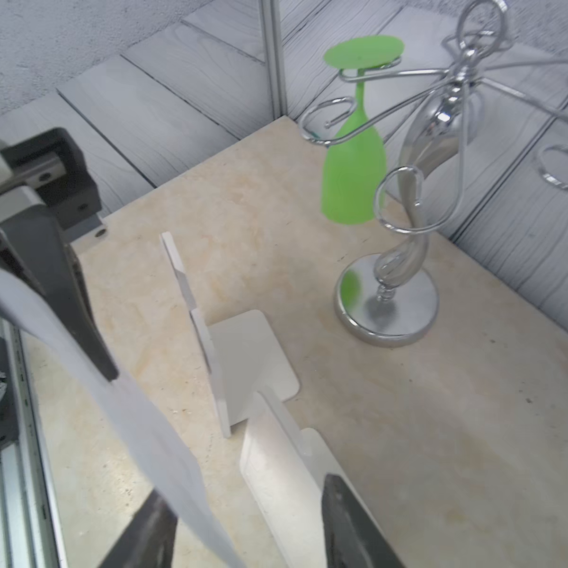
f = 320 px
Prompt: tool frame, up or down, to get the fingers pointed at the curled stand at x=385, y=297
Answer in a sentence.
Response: Move down.

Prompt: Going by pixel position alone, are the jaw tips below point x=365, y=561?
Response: No.

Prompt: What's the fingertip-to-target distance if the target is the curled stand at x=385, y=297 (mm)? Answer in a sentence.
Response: That's about 418 mm.

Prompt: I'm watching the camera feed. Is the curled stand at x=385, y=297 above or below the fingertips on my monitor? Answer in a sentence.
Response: In the photo, the curled stand at x=385, y=297 is above the fingertips.

